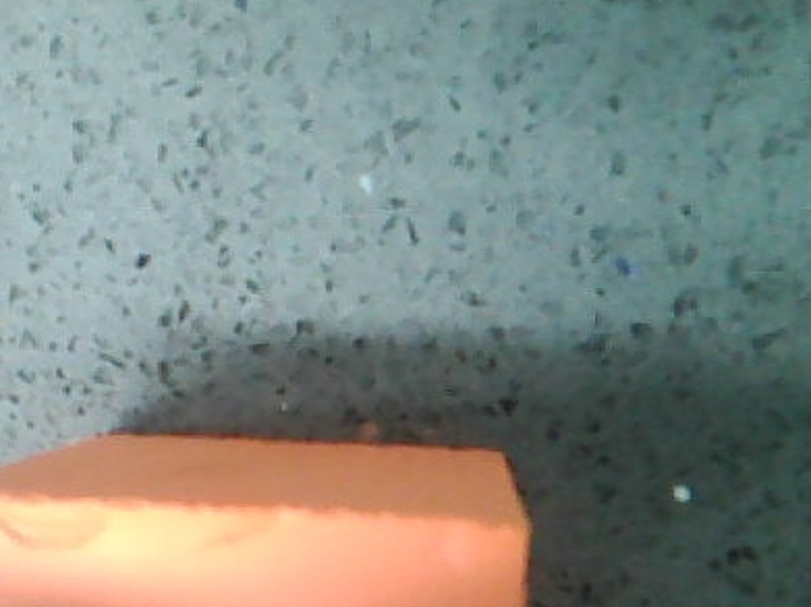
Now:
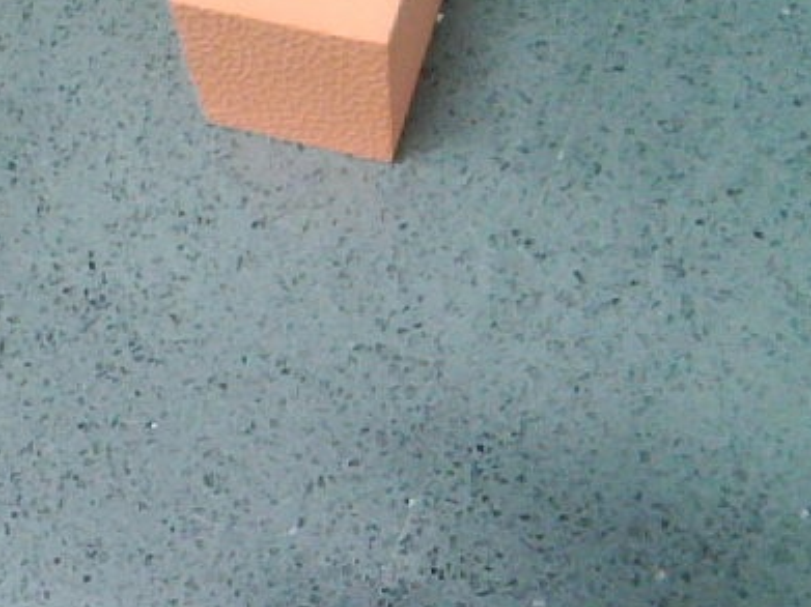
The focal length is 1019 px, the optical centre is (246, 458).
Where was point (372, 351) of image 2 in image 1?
out of view
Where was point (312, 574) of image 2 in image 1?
out of view
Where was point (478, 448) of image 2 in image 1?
out of view
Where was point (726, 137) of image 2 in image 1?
out of view
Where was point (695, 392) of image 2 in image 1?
out of view
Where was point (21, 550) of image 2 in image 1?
out of view
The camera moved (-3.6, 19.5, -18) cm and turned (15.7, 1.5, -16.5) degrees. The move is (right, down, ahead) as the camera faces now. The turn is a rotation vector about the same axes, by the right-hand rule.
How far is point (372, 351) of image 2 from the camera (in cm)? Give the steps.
In image 1: out of view, so can't triangulate
Depth by eye ≈ 29.9 cm
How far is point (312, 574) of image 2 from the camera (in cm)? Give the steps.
In image 1: out of view, so can't triangulate
Depth by eye ≈ 28.6 cm
